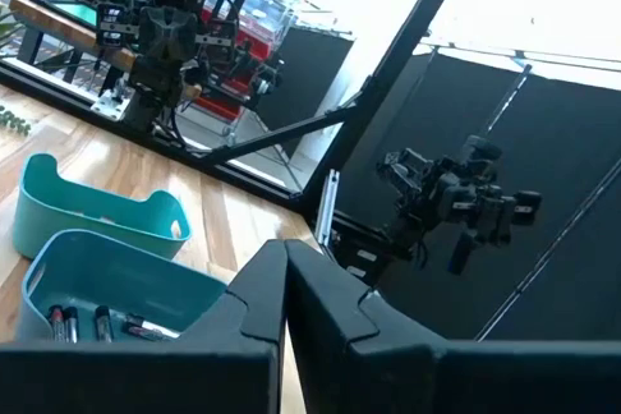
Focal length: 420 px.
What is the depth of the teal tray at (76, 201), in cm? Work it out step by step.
True size ≈ 15.4 cm
Edges: (17, 205), (181, 207)
Apparent size = √((181 - 17)² + (207 - 205)²) = 164 px
Distance from the camera = focal length × true size / apparent size = 420 × 15.4 / 164 = 39.4 cm
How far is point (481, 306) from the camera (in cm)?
197.8
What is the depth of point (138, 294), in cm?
34.0
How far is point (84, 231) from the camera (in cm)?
31.4
